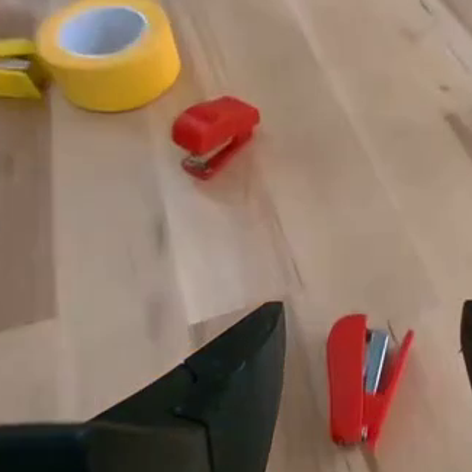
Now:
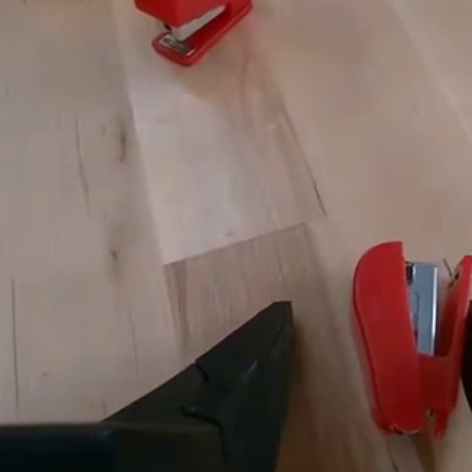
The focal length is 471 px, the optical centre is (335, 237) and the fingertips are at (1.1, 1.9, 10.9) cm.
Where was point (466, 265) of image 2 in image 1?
[408, 337]
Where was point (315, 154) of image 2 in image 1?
[297, 245]
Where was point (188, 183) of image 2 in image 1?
[205, 266]
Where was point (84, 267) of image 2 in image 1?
[132, 329]
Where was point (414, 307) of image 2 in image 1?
[368, 359]
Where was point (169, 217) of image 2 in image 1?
[192, 290]
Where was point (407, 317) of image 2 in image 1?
[362, 365]
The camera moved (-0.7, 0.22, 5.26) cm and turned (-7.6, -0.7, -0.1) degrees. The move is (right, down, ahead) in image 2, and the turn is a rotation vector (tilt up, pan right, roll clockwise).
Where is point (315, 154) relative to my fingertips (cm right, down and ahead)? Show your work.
Same point in image 1: (297, 245)
Lens distortion: small
Without the rotation = (297, 245) rotated by (7.6, 0.7, 0.1) degrees = (303, 182)
Parallax in y = 182 − 154 = 28 px
Pixels from centre = 182 − 237 = -55 px
Depth = (focal length × move down − pixels from centre × move ahead) ÷ parallax = (471 × 0.22 − (-55) × 5.26) ÷ 28 = (103.62 − (-289.3)) ÷ 28 = 392.92 ÷ 28 = 14.0 cm
Right of the camera = (x − centre x) × depth ÷ focal length = (315 − 335) × 14.0 ÷ 471 = -0.6 cm
Down from the camera = (y − centre y) × depth ÷ focal length = (154 − 237) × 14.0 ÷ 471 = -2.5 cm
From the fingertips = (right, down, depth) − fingertips = (-0.6, -2.5, 14.0) − (1.1, 1.9, 10.9) = (-1.7, -4.4, 3.1) cm
Between the fingers? no
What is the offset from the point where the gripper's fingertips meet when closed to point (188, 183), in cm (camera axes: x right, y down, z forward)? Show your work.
Same point in image 1: (205, 266)
Lens distortion: small
Without the rotation = (205, 266) rotated by (7.6, 0.7, 0.1) degrees = (211, 203)
Parallax in x = 211 − 188 = 23 px
Pixels from centre = 211 − 335 = -124 px
Depth = (focal length × move right − pixels from centre × move ahead) ÷ parallax = (471 × (-0.7) − (-124) × 5.26) ÷ 23 = (-329.7 − (-652.24)) ÷ 23 = 322.54 ÷ 23 = 14.0 cm
Right of the camera = (x − centre x) × depth ÷ focal length = (188 − 335) × 14.0 ÷ 471 = -4.4 cm
Down from the camera = (y − centre y) × depth ÷ focal length = (183 − 237) × 14.0 ÷ 471 = -1.6 cm
From the fingertips = (right, down, depth) − fingertips = (-4.4, -1.6, 14.0) − (1.1, 1.9, 10.9) = (-5.5, -3.5, 3.1) cm
Between the fingers? no
